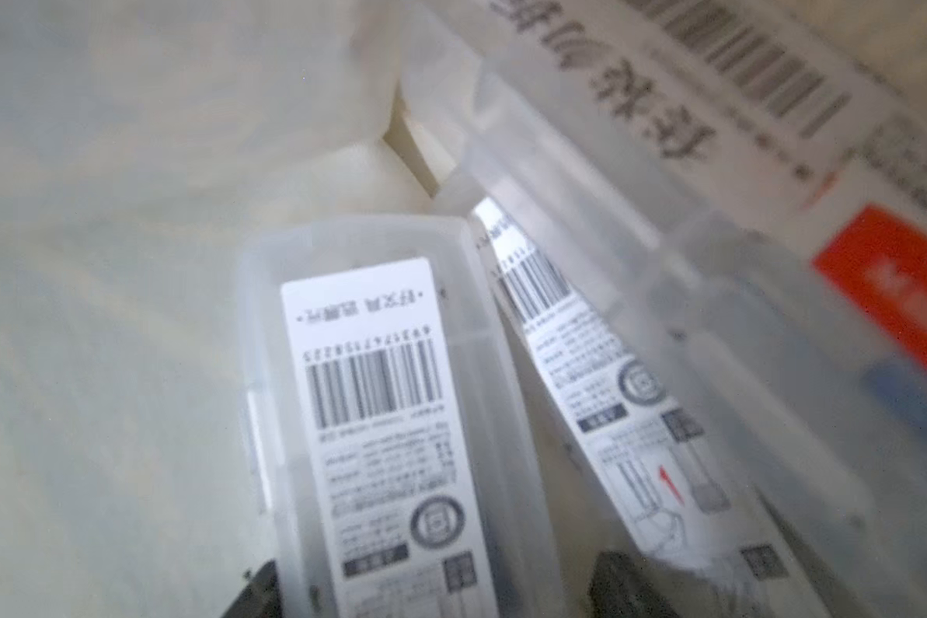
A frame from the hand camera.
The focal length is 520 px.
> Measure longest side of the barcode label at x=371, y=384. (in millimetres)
Approx. 22 millimetres
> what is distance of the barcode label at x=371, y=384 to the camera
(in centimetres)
Approx. 9.1 centimetres
